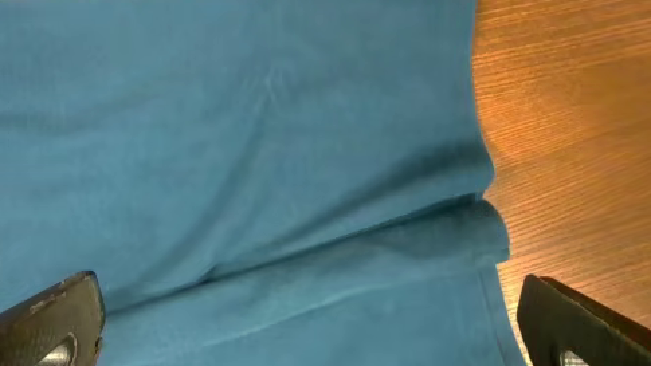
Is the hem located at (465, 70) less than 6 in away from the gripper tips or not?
no

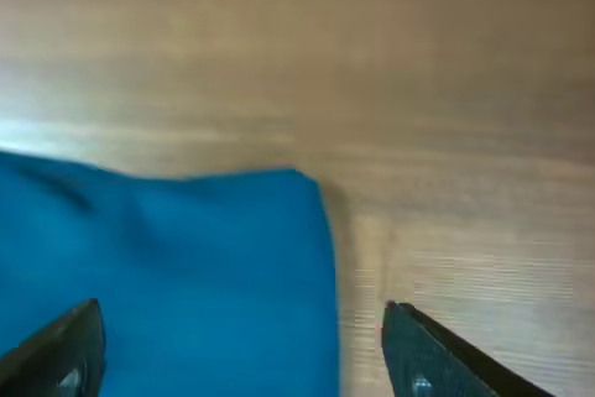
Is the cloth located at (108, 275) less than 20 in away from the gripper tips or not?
yes

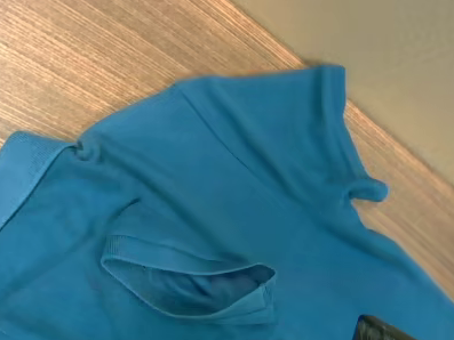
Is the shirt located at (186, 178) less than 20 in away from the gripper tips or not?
yes

